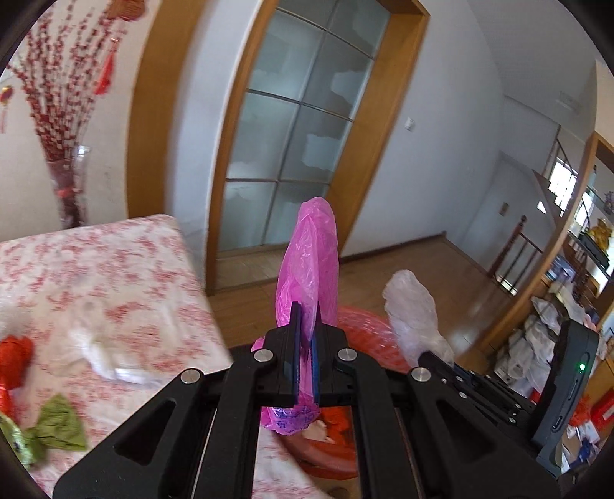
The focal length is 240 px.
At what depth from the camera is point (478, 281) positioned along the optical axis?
2634mm

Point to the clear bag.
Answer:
(413, 311)

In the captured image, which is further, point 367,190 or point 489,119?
point 489,119

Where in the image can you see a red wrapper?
(15, 357)

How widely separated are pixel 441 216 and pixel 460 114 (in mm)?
1509

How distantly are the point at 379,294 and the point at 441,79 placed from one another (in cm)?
182.2

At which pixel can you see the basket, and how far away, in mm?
[365,326], 410 mm

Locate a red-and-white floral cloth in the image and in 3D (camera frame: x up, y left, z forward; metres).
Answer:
(108, 276), at (-0.043, 0.314, 0.275)

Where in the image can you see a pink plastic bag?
(313, 250)

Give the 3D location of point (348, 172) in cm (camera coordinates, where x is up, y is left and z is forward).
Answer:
(53.6, -29.4, 156.4)

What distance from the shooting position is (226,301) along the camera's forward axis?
50.37 inches

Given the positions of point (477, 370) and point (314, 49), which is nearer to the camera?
point (314, 49)

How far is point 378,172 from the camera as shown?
4.977 ft

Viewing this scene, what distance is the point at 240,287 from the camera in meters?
1.402

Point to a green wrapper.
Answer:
(58, 430)

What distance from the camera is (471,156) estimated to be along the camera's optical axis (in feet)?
7.866

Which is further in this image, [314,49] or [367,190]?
[367,190]

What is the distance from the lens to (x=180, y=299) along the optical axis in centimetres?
30.4

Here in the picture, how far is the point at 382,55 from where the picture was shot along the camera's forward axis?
113.5cm

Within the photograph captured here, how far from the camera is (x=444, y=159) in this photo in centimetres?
200.7

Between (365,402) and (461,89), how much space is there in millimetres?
2530

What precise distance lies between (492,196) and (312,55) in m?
4.741

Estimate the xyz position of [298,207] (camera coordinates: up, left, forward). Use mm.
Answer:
(309, 55, 1707)
